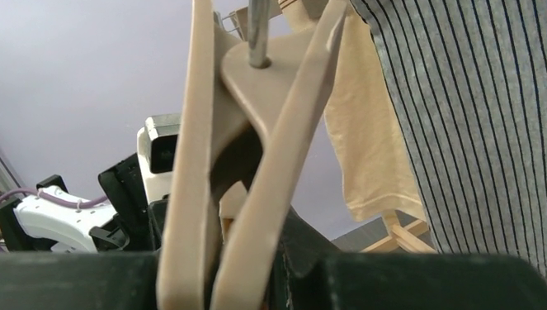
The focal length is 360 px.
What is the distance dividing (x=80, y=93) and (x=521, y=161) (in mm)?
736

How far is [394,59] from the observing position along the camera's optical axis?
22.1 cm

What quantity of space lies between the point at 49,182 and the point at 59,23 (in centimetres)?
33.8

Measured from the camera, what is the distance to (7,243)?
1.604 feet

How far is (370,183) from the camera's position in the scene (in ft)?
1.06

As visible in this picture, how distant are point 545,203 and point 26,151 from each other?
84.1 centimetres

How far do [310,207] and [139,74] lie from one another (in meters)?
0.47

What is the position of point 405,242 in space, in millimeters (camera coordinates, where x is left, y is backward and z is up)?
(-229, -630, -152)

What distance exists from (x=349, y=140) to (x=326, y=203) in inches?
21.07

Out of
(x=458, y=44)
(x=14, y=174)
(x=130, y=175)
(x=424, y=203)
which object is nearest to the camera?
(x=458, y=44)

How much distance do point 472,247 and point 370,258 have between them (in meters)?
0.28

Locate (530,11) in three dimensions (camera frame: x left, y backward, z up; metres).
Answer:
(-0.124, -0.176, 0.069)

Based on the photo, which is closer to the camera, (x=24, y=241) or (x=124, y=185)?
(x=124, y=185)

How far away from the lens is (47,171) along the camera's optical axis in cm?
73.3

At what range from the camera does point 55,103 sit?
0.70 meters

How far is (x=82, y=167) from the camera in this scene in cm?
73.8

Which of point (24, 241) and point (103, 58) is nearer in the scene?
point (24, 241)

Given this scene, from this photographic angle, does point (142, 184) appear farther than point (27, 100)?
No

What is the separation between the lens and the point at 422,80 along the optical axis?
0.712ft

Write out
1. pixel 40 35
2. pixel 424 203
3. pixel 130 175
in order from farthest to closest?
pixel 40 35, pixel 130 175, pixel 424 203

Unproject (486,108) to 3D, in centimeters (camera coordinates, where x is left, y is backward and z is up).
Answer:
(-12.4, -21.2, 2.7)

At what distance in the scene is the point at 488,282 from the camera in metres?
0.03

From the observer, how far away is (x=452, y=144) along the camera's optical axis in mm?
230
